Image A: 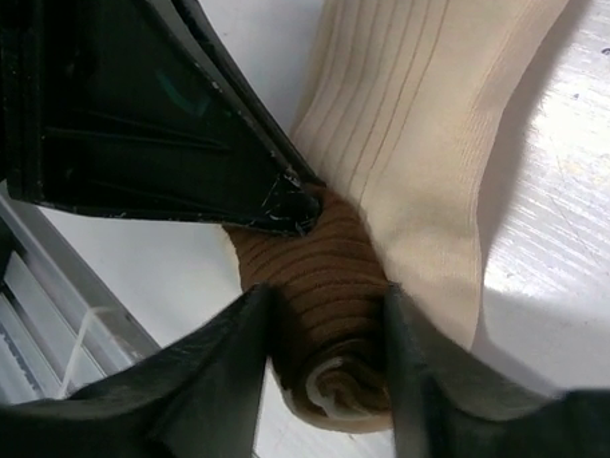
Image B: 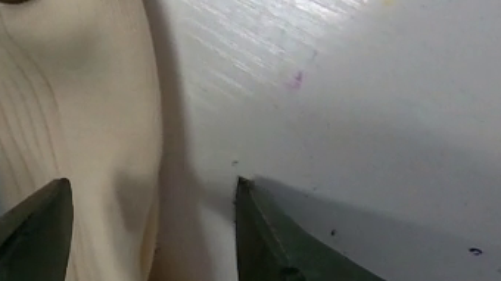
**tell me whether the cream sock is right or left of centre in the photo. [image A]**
right

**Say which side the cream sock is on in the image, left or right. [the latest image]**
left

